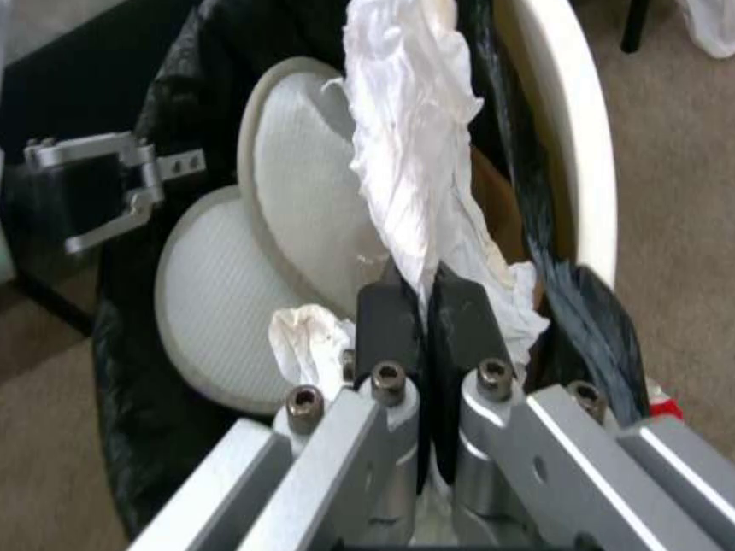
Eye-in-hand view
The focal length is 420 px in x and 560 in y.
Prompt: Give the depth of the white tissue wad seen at (x=409, y=122) relative to the camera. Use a full sentence.
Response: The range from the camera to the white tissue wad seen at (x=409, y=122) is 4.6 inches.

Prompt: Give the depth of pixel (x=501, y=488) relative to the camera. Tell me briefly.
Response: The range from the camera to pixel (x=501, y=488) is 3.6 inches.

Prompt: Give the depth of pixel (x=731, y=390) relative to the camera. Tell me briefly.
Response: The range from the camera to pixel (x=731, y=390) is 17.4 inches.

Prompt: Give the depth of pixel (x=212, y=100) relative to the camera. Tell me briefly.
Response: The range from the camera to pixel (x=212, y=100) is 10.8 inches.

